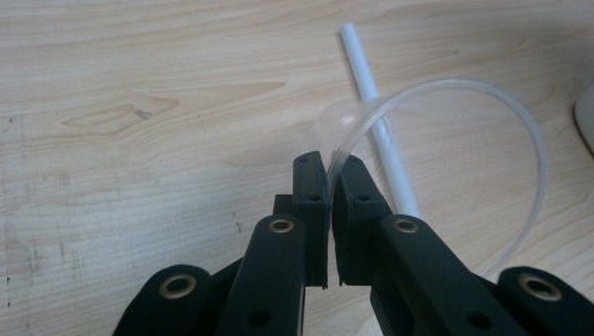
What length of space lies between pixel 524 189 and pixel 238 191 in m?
0.195

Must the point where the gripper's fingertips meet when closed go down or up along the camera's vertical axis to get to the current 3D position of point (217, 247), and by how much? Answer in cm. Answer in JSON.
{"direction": "down", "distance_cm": 3.2}

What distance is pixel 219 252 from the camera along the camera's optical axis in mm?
151

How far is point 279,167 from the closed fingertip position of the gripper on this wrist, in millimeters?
71

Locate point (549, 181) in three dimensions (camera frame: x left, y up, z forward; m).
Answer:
(-0.183, -0.009, 0.219)

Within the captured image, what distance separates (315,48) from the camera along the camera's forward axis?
0.787ft

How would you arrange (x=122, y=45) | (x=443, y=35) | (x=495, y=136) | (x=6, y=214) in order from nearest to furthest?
1. (x=6, y=214)
2. (x=122, y=45)
3. (x=495, y=136)
4. (x=443, y=35)

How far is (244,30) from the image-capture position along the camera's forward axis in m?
0.234

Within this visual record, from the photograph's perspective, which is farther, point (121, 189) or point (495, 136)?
point (495, 136)

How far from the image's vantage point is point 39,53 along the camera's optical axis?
188 millimetres

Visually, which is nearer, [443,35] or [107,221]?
[107,221]

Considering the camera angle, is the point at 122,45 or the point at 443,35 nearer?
the point at 122,45

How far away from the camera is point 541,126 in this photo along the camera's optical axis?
9.73 inches

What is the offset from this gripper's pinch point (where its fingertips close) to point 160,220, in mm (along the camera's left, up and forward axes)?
(79, -19, 40)

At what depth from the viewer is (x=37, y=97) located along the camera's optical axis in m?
0.173

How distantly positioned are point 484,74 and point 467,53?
27mm

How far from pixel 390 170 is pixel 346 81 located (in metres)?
0.080

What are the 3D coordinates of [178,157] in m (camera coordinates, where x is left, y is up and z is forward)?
(0.067, 0.006, 0.172)

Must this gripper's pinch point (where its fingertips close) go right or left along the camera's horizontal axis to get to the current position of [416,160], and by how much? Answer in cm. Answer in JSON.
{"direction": "right", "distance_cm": 7.1}

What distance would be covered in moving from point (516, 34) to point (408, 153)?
0.740 ft

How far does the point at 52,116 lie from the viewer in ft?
0.554

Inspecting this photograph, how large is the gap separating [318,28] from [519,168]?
0.615 ft

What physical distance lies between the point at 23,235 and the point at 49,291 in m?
0.030

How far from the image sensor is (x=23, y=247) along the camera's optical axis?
0.447 ft

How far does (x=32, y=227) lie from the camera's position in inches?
5.54

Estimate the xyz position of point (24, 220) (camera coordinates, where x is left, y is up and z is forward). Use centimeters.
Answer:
(12.8, -2.4, 14.1)

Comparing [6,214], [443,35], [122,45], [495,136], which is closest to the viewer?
[6,214]
